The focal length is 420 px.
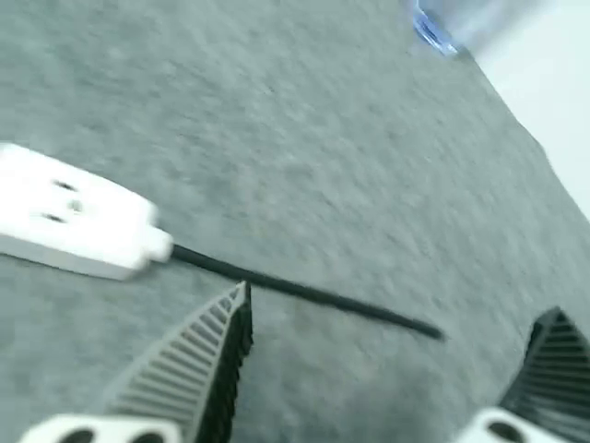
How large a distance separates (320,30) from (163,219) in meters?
0.183

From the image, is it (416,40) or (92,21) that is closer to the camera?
(92,21)

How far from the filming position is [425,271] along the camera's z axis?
0.233 m

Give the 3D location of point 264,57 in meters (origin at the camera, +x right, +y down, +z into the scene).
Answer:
(-0.016, -0.094, 0.237)

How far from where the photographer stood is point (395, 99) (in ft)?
0.957

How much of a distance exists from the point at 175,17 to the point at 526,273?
0.892 ft

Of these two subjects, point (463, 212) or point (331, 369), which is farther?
point (463, 212)

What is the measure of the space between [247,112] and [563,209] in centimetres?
29.5

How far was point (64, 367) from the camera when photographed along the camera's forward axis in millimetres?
130

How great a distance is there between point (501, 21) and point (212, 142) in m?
0.327

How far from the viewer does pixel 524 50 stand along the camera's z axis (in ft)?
1.237

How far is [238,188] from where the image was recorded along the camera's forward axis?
19.0 centimetres

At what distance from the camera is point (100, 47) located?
184 millimetres

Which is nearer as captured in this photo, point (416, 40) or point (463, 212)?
point (463, 212)

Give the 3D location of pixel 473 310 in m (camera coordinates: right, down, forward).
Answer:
(0.104, 0.051, 0.241)

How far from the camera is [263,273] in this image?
7.02 inches

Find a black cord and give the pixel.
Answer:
(304, 292)

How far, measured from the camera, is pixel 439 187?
274mm
